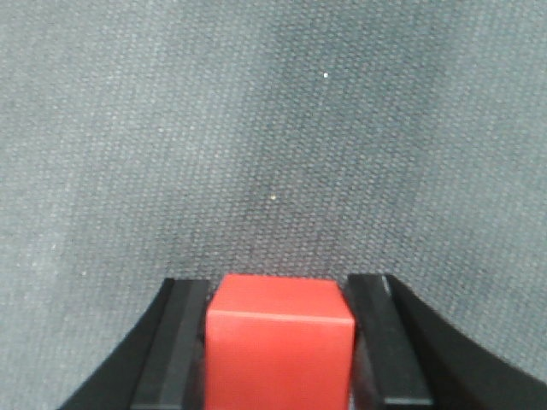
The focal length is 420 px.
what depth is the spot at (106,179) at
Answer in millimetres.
about 129 mm

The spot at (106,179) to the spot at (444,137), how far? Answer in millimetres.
about 102 mm

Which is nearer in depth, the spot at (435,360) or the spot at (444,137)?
the spot at (435,360)

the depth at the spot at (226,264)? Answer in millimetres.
about 129 mm

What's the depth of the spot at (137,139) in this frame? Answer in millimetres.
about 128 mm

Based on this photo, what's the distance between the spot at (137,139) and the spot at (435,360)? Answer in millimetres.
about 98 mm

